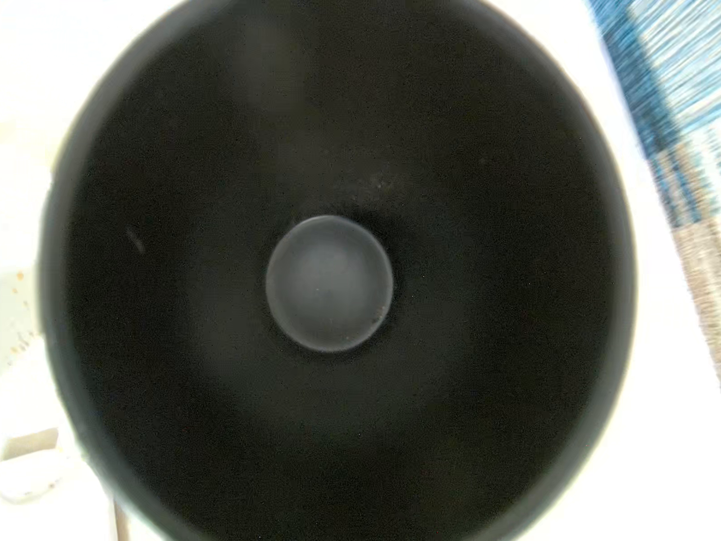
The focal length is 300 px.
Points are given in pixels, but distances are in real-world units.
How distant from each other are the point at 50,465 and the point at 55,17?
310 millimetres

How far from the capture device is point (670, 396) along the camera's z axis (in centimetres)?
23.0

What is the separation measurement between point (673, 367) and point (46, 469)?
1.327 ft

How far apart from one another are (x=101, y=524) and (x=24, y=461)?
55 millimetres

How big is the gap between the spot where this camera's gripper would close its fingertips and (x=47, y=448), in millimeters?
195

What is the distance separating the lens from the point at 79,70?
21.2 cm

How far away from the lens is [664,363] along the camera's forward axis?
9.23 inches

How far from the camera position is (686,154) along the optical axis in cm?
28.7

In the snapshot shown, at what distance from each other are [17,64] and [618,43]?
533mm

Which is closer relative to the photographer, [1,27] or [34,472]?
[34,472]

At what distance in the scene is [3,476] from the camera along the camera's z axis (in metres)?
0.154

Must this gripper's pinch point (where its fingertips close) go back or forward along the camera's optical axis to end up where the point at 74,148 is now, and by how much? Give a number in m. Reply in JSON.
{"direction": "back", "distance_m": 0.050}

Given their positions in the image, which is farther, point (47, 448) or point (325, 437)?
point (47, 448)

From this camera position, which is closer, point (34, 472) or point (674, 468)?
point (34, 472)

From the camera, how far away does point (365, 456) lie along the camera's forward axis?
7.9 cm

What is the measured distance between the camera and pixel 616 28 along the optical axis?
326 millimetres

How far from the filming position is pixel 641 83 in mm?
311

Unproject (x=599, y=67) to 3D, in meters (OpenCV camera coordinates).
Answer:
(0.198, -0.160, 0.277)

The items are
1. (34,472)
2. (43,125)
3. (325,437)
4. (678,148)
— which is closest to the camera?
(325,437)

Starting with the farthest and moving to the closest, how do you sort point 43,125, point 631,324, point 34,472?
point 43,125, point 34,472, point 631,324

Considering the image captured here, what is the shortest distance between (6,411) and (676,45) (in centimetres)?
55.5

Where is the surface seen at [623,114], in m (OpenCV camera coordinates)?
(0.211, -0.119, 0.270)

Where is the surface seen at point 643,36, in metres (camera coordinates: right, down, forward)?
(0.255, -0.200, 0.305)

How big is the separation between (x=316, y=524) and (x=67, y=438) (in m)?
0.203

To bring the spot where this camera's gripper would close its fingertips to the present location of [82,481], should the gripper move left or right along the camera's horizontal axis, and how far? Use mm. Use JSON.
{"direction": "left", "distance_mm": 150}

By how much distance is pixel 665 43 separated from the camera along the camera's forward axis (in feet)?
0.952

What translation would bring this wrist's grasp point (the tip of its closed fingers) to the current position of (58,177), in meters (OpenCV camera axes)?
(-0.037, -0.063, -0.051)
